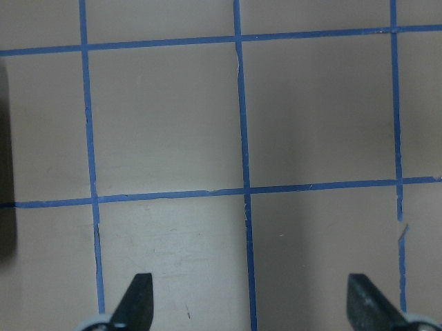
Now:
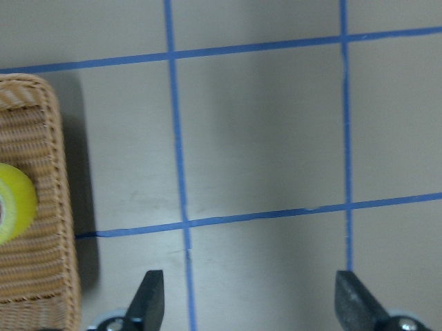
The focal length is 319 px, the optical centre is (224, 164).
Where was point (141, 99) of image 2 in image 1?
[57, 85]
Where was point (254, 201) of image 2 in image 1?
[158, 181]
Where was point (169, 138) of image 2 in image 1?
[81, 121]
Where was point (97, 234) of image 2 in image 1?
[15, 205]
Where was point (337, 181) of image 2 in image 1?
[236, 166]
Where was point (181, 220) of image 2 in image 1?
[90, 196]
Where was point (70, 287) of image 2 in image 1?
out of view
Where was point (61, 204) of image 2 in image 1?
out of view
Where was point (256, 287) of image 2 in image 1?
[159, 263]
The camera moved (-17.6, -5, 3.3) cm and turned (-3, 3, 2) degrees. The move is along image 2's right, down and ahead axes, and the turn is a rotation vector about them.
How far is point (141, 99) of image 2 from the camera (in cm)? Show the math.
In image 1: (57, 85)
Lens distortion: small
With the camera's turn undone = (57, 85) rotated by (3, -3, -2) degrees = (29, 71)
Parallax in x = 29 - 141 = -112 px
Pixels from centre = 29 - 224 = -195 px
Depth = (focal length · move right - pixels from centre · move ahead) / parallax = (319 · (-17.6) - (-195) · 3.3) / (-112) = (-5614.4 - (-643.5)) / (-112) = -4970.9 / (-112) = 44.4 cm
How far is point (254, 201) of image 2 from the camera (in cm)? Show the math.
In image 1: (158, 181)
Lens distortion: small
With the camera's turn undone = (158, 181) rotated by (3, -3, -2) degrees = (141, 167)
Parallax in x = 141 - 254 = -113 px
Pixels from centre = 141 - 224 = -83 px
Depth = (focal length · move right - pixels from centre · move ahead) / parallax = (319 · (-17.6) - (-83) · 3.3) / (-113) = (-5614.4 - (-273.9)) / (-113) = -5340.5 / (-113) = 47.3 cm
